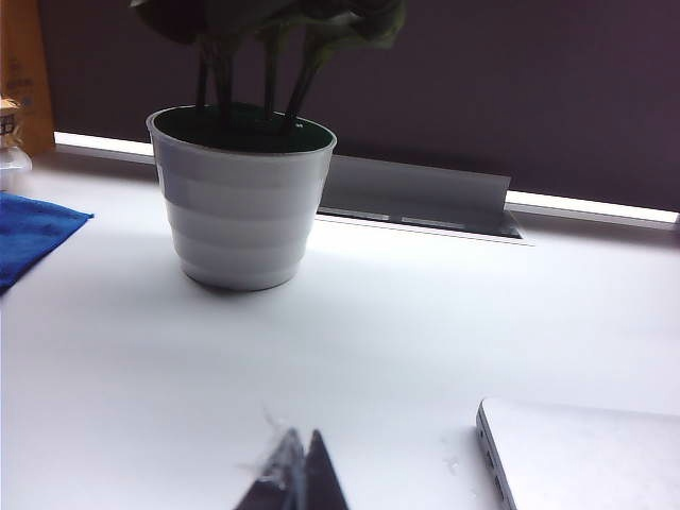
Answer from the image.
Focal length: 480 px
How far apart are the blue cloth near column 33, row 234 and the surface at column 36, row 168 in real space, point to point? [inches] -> roughly 8.4 inches
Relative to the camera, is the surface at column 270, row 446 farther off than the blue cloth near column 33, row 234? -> no
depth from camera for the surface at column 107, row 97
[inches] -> roughly 27.2 inches
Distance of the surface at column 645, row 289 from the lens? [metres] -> roughly 0.558 metres
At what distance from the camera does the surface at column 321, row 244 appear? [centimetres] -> roughly 55.0 centimetres
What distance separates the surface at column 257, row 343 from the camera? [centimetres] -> roughly 37.7 centimetres
